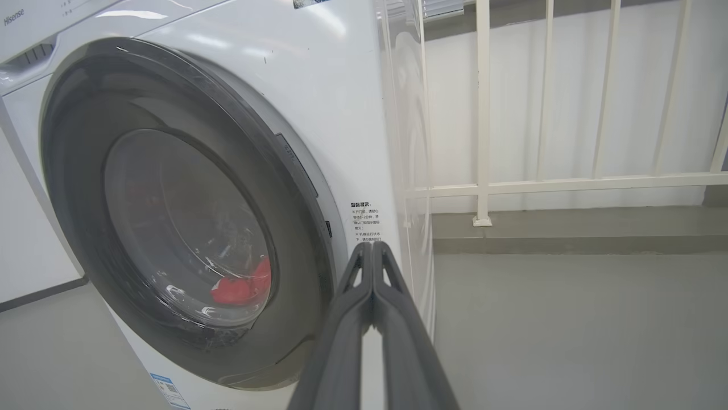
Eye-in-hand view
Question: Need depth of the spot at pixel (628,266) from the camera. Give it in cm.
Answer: It's roughly 87.4 centimetres from the lens.

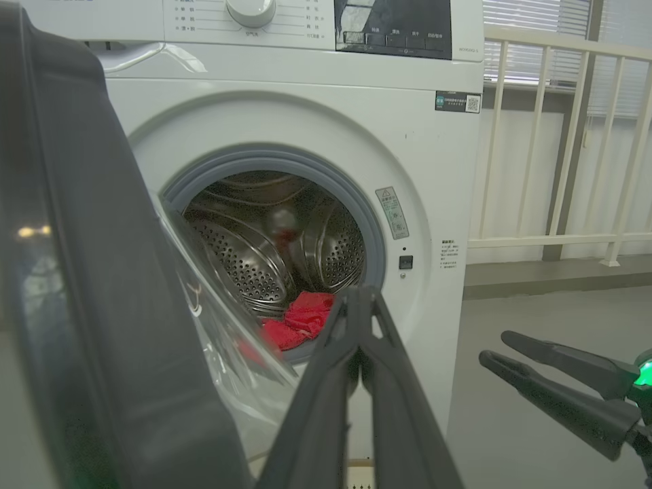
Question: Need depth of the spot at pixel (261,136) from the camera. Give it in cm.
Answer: It's roughly 43.6 centimetres from the lens.

